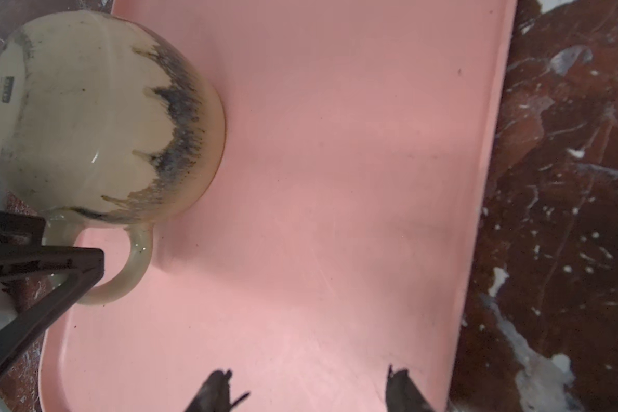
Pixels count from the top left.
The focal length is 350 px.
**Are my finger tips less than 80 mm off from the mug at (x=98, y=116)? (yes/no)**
no

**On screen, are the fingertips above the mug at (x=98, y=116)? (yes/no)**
no

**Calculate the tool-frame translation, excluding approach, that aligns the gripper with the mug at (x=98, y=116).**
82 mm to the left, 47 mm up

